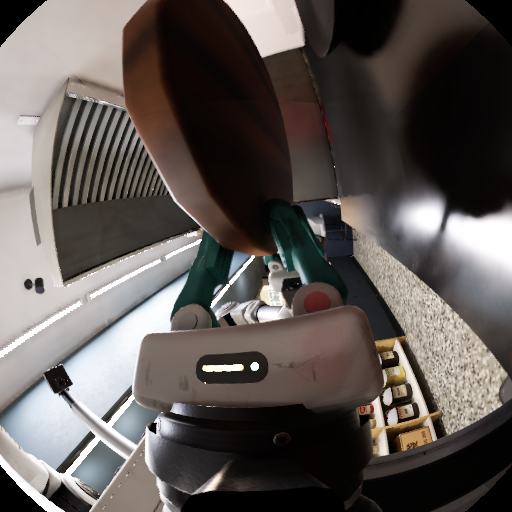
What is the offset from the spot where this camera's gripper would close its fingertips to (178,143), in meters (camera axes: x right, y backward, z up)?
(-0.018, 0.075, 0.009)

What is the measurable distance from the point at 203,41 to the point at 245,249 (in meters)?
0.100

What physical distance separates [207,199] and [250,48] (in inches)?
6.27

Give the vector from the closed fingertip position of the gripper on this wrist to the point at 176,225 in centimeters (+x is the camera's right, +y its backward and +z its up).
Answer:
(-64.2, -139.5, 22.6)

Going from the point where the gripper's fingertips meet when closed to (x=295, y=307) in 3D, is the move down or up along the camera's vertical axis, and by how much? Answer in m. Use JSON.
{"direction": "down", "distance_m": 0.039}

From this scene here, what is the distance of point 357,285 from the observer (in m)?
2.537

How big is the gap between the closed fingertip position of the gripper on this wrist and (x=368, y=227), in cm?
20.9

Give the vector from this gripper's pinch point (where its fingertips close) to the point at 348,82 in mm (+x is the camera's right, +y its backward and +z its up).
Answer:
(120, -43, 197)

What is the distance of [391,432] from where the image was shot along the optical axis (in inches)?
27.33

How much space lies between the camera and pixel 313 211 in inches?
148.03

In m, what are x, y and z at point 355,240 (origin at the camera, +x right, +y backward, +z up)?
(1.908, -3.489, 0.297)

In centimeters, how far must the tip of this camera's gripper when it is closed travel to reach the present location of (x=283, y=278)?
13.5

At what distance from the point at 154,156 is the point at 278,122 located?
20.6 cm

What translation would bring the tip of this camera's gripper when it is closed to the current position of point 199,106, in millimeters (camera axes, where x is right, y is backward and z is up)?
(-14, 75, 23)

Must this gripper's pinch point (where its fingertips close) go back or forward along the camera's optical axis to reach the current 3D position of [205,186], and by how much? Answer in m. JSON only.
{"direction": "back", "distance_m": 0.064}

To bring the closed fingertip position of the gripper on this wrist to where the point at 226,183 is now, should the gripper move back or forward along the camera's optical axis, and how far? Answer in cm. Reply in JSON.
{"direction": "back", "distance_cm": 5.6}

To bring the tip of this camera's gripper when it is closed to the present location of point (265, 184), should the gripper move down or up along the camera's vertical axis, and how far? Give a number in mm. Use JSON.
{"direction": "up", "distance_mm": 23}

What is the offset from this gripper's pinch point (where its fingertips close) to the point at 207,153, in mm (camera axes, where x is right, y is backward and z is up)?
(-11, 68, 9)

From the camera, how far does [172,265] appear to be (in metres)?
2.842

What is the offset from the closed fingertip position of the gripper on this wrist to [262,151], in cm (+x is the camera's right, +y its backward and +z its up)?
(0.7, 0.5, 4.6)
